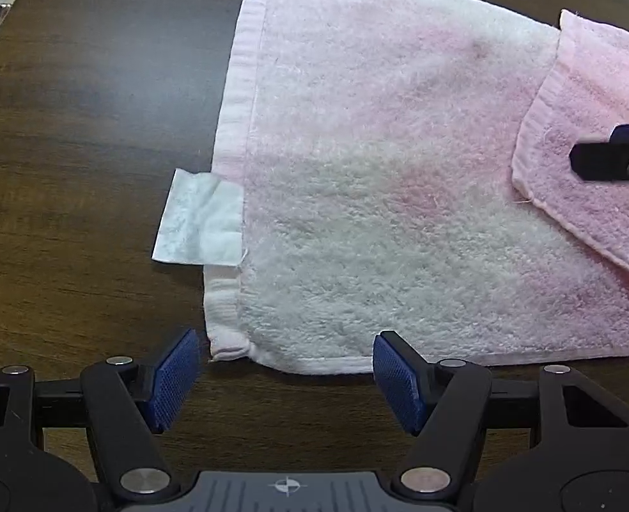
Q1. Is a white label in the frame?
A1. yes

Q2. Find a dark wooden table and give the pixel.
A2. (x=130, y=52)

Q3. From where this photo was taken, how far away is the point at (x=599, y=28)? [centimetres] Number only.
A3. 34.0

